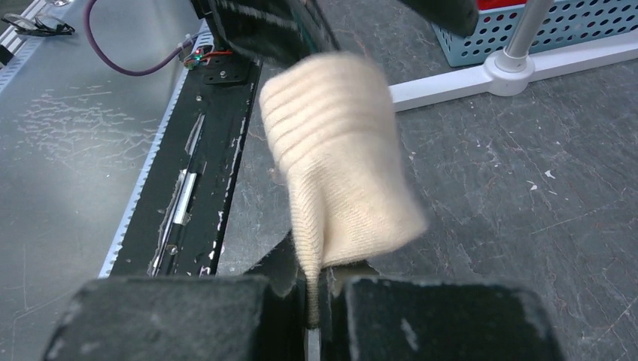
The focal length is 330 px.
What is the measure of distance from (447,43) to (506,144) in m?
0.17

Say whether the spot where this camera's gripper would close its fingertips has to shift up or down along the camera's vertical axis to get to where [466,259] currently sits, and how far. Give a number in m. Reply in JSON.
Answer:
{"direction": "down", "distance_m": 0.057}

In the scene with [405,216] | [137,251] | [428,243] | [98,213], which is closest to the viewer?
[405,216]

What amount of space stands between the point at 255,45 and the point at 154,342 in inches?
6.17

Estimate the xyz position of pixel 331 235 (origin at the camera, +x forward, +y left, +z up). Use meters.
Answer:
(0.100, -0.004, -0.017)

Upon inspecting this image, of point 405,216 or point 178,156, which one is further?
point 178,156

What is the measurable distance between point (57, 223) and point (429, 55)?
540 mm

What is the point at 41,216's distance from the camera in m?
0.41

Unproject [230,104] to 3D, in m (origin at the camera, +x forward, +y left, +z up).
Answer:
(0.467, 0.125, 0.111)

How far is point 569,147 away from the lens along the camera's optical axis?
0.36 meters

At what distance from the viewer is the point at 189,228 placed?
36.8cm

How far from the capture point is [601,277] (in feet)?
0.93

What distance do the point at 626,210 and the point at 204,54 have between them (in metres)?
0.58

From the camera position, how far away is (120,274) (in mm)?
346

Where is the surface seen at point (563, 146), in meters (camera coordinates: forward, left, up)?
(0.358, -0.274, 0.039)

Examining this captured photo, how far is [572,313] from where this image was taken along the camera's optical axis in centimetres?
27.3

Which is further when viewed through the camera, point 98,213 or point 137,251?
point 98,213

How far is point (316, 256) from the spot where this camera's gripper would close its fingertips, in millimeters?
60

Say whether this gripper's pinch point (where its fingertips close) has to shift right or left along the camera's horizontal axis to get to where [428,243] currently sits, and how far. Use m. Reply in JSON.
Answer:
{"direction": "right", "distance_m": 0.112}

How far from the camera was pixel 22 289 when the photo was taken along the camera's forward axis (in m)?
0.36

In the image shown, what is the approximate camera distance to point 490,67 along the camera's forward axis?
1.306ft

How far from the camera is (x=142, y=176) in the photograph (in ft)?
1.37

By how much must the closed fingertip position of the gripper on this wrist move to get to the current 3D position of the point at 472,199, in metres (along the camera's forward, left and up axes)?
(0.191, -0.165, -0.002)

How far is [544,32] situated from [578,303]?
0.32 m

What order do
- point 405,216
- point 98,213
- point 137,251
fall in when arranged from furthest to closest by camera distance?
1. point 98,213
2. point 137,251
3. point 405,216

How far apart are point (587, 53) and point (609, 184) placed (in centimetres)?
18.1

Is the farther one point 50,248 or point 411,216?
point 50,248
